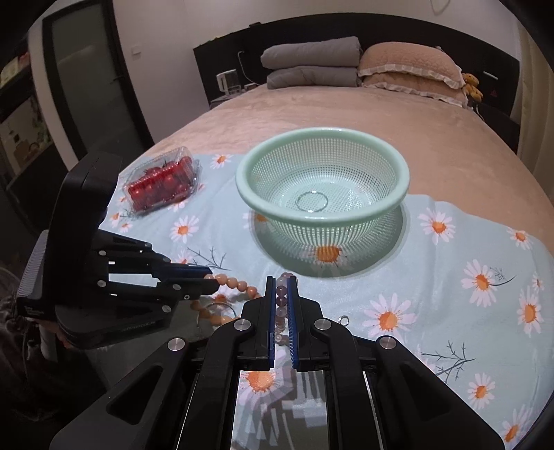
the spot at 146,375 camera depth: 1.8 inches.
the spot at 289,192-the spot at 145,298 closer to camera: The spot at 145,298.
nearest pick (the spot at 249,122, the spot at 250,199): The spot at 250,199.
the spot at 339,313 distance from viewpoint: 7.5 inches.
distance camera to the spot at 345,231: 8.0 inches.
